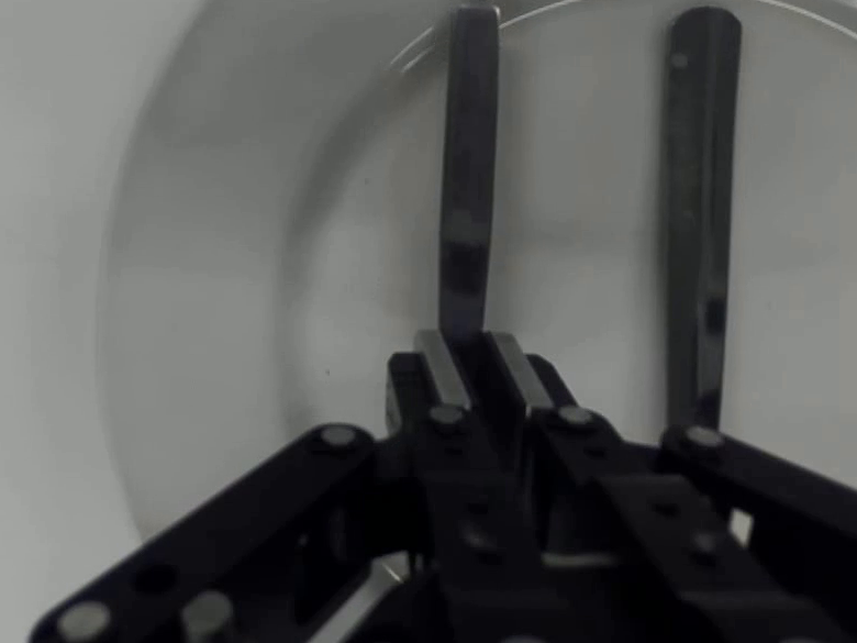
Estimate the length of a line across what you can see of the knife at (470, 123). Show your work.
Physical size ~ 7.8 cm
Edges: (462, 342), (475, 3)
Size in the image = sqrt((475 - 462)**2 + (342 - 3)**2) = 339 px
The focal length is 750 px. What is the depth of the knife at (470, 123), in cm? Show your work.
Distance = focal length * physical size / size in the image = 750 * 7.8 / 339 = 17.3 cm
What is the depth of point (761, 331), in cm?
18.0
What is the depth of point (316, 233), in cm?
18.9
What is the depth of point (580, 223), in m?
0.181
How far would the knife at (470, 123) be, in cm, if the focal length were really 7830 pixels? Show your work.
Distance = focal length * physical size / size in the image = 7830 * 7.8 / 339 = 180.2 cm
